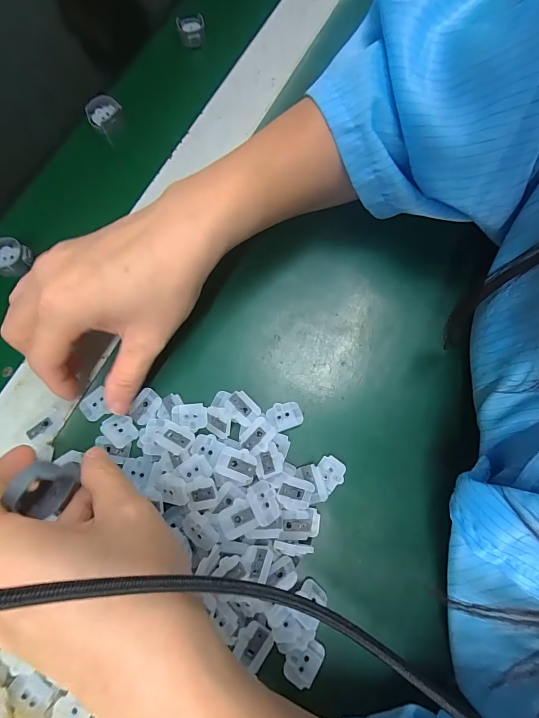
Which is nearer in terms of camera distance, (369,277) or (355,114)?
(355,114)

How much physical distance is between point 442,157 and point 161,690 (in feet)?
0.87

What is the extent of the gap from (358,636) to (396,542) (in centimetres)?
6.8

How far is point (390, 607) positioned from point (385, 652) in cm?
5.0

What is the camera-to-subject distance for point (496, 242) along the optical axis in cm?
23.2

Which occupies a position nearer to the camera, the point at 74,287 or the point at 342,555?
the point at 74,287

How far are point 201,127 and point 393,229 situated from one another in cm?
18.0

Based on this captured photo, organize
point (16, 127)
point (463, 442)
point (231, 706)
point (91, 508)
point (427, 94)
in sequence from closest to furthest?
1. point (231, 706)
2. point (91, 508)
3. point (427, 94)
4. point (463, 442)
5. point (16, 127)

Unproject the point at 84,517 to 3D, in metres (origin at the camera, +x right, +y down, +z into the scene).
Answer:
(-0.080, 0.068, 0.152)

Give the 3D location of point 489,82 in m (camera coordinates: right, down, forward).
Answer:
(0.107, -0.134, 0.172)

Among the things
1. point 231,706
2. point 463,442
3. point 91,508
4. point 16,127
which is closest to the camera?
point 231,706

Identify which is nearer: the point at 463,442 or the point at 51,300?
the point at 51,300

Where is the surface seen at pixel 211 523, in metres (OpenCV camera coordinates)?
(-0.032, 0.089, 0.192)

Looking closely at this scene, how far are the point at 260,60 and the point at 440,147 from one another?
0.22 m

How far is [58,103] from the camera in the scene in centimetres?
117.6

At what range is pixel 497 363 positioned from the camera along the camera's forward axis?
187mm

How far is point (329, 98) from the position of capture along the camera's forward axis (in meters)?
0.20

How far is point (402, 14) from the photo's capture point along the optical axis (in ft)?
0.64

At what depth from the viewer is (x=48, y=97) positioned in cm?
116.0

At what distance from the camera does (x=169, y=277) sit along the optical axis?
179mm

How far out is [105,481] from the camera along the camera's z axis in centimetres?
16.6

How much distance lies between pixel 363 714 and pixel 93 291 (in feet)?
0.80

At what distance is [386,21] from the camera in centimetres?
20.0
